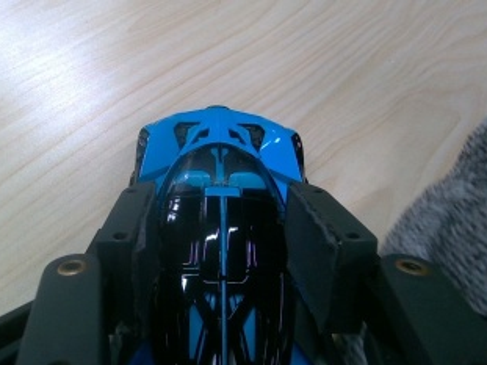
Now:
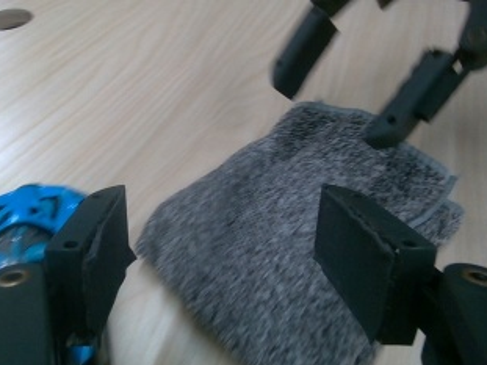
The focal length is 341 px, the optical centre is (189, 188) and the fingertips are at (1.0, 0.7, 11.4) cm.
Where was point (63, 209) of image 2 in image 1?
[268, 140]
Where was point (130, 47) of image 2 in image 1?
out of view
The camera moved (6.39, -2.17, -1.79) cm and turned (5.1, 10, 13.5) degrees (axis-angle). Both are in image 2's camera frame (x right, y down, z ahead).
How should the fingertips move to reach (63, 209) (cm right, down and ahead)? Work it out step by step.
Same point in image 1: (268, 140)
Lens distortion: small
Without the rotation = (268, 140) rotated by (-5.1, -10, -13.5) degrees = (198, 161)
Parallax in x = 198 − 63 = 135 px
Pixels from centre = 198 − 189 = 9 px
Depth = (focal length × move right − pixels from centre × move ahead) ÷ parallax = (341 × 6.39 − 9 × (-1.79)) ÷ 135 = (2178.99 − (-16.11)) ÷ 135 = 2195.1 ÷ 135 = 16.3 cm
Right of the camera = (x − centre x) × depth ÷ focal length = (63 − 189) × 16.3 ÷ 341 = -6.0 cm
Down from the camera = (y − centre y) × depth ÷ focal length = (209 − 188) × 16.3 ÷ 341 = 1.0 cm
From the fingertips = (right, down, depth) − fingertips = (-6.0, 1.0, 16.3) − (1.0, 0.7, 11.4) = (-7.0, 0.3, 4.9) cm
Between the fingers? no
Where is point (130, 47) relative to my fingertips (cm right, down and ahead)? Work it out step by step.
Same point in image 1: out of view, so can't triangulate
Depth by eye ≈ 30.3 cm
Right of the camera = (x − centre x) × depth ÷ focal length = (130 − 189) × 30.3 ÷ 341 = -5.2 cm
Down from the camera = (y − centre y) × depth ÷ focal length = (47 − 188) × 30.3 ÷ 341 = -12.5 cm
From the fingertips = (right, down, depth) − fingertips = (-5.2, -12.5, 30.3) − (1.0, 0.7, 11.4) = (-6.2, -13.2, 18.9) cm
Between the fingers? no
